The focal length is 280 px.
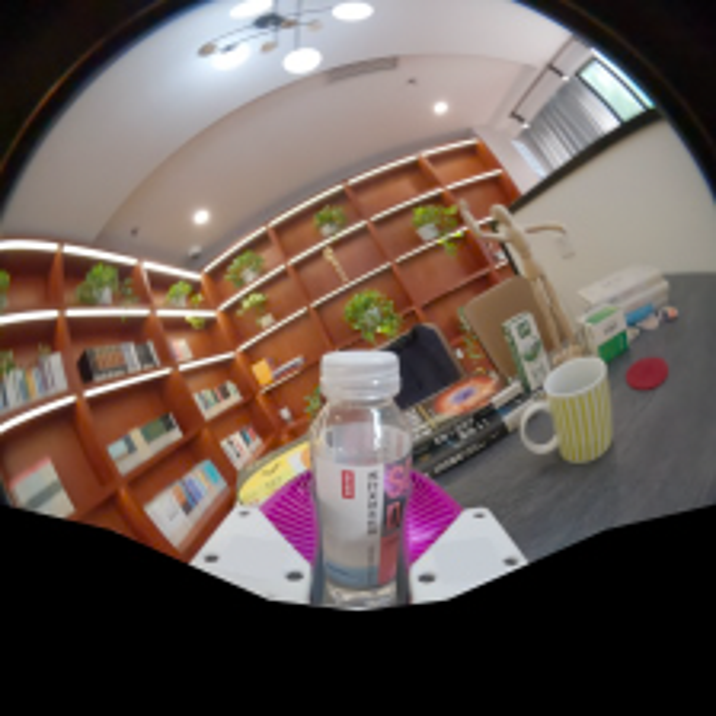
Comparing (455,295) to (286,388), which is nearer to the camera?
(455,295)

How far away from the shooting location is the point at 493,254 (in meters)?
2.273

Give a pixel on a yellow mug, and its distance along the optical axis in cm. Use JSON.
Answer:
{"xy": [573, 410], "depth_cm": 21.3}

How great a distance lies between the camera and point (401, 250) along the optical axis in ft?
7.744

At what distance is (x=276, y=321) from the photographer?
8.266 ft

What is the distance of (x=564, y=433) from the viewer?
0.233 metres

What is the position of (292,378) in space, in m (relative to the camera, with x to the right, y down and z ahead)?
(-0.650, 0.215, 2.641)

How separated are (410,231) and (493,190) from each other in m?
1.057

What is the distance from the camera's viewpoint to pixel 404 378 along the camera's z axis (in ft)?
3.497

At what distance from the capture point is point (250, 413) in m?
2.590

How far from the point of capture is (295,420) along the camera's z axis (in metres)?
2.665

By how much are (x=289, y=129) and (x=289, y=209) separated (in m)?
0.913

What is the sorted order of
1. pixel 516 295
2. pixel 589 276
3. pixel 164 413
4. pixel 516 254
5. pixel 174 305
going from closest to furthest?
1. pixel 589 276
2. pixel 516 295
3. pixel 516 254
4. pixel 164 413
5. pixel 174 305

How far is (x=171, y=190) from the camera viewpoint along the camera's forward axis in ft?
4.478

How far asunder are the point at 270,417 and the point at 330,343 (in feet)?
3.029

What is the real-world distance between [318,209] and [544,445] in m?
2.653

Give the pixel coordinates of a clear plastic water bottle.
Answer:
(359, 481)

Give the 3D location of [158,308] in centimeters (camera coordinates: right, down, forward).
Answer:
(-150.7, -35.9, 166.1)

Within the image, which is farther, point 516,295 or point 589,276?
point 516,295
